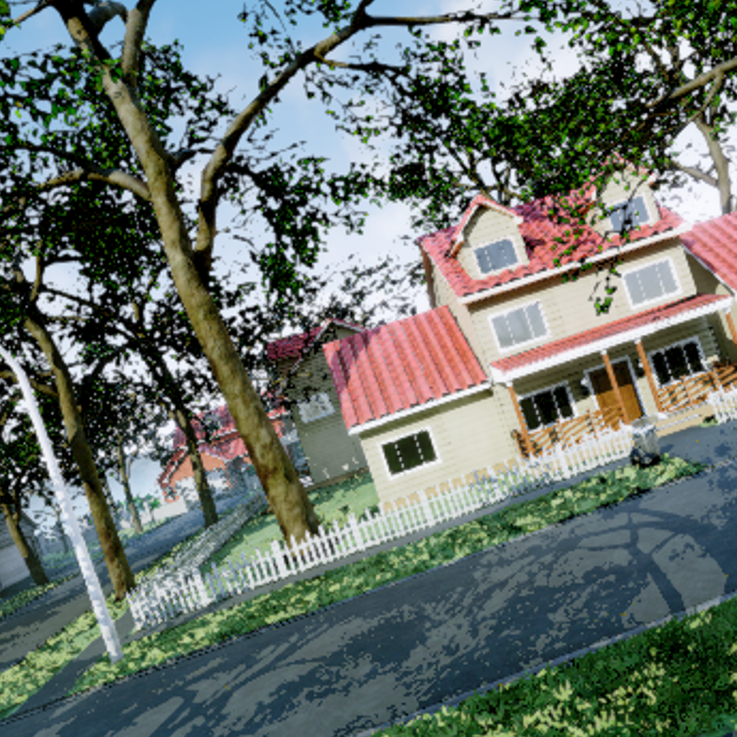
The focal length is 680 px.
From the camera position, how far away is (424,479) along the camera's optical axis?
24.1m

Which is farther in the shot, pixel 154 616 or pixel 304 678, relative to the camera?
pixel 154 616

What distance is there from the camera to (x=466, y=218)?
2345cm

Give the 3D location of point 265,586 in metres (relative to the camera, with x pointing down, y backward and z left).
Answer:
(6.20, -19.44, 2.83)

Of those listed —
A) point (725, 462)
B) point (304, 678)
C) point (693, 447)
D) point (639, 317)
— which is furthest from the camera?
point (639, 317)

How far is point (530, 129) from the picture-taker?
44.9 ft

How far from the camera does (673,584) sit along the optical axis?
9.94m

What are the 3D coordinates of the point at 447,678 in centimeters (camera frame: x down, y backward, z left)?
(445, -957, -116)

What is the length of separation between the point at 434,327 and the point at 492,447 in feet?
17.8

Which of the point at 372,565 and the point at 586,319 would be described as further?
the point at 586,319

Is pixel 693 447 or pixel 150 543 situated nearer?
pixel 693 447

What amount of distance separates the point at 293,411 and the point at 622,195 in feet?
79.3

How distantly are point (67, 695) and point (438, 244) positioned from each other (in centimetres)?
1898

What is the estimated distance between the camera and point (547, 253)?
78.2ft

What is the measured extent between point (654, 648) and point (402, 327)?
19863 mm

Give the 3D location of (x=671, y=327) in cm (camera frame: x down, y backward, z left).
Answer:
(-142, -2352, -1084)

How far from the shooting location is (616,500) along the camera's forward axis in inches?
622

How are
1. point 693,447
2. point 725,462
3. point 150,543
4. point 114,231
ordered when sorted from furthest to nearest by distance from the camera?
1. point 150,543
2. point 114,231
3. point 693,447
4. point 725,462

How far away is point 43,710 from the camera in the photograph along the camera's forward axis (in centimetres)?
1535

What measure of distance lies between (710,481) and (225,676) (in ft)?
36.2

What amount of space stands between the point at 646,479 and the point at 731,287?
1214 centimetres

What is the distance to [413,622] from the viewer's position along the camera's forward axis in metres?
12.4

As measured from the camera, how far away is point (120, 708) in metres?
13.5
